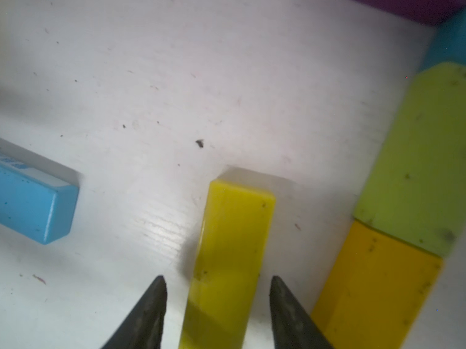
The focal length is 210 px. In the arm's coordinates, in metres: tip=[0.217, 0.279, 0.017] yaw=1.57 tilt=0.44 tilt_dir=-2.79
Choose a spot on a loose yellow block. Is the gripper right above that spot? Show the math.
Loose yellow block: pixel (233, 242)
Where the gripper would land: (214, 287)
Error right in the picture ≈ 0.008 m
Error up in the picture ≈ 0.021 m
Picture right, in the arm's axes = (cos(yaw), sin(yaw)) = (cos(1.57), sin(1.57)) = (0.001, 1.000)
Picture up, in the arm's axes = (-sin(yaw), cos(yaw)) = (-1.000, 0.001)
Move = error right · picture right + error up · picture up = 0.008 · (0.001, 1.000) + 0.021 · (-1.000, 0.001) = (-0.021, 0.008) m
Target = tip + move = (0.217, 0.279) + (-0.021, 0.008) = (0.196, 0.287) m
Length of the move = √((-0.021)² + 0.008²) = 0.022 m
Lined up (within 0.02 m)? 0.022 ≥ 0.02, so no
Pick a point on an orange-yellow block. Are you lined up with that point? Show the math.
Orange-yellow block: pixel (373, 290)
Where the gripper would land: (214, 287)
Error right in the picture ≈ 0.064 m
Error up in the picture ≈ 0.006 m
Picture right, in the arm's axes = (cos(yaw), sin(yaw)) = (cos(1.57), sin(1.57)) = (0.001, 1.000)
Picture up, in the arm's axes = (-sin(yaw), cos(yaw)) = (-1.000, 0.001)
Move = error right · picture right + error up · picture up = 0.064 · (0.001, 1.000) + 0.006 · (-1.000, 0.001) = (-0.006, 0.064) m
Target = tip + move = (0.217, 0.279) + (-0.006, 0.064) = (0.211, 0.343) m
Length of the move = √((-0.006)² + 0.064²) = 0.064 m
Lined up (within 0.02 m)? 0.064 ≥ 0.02, so no
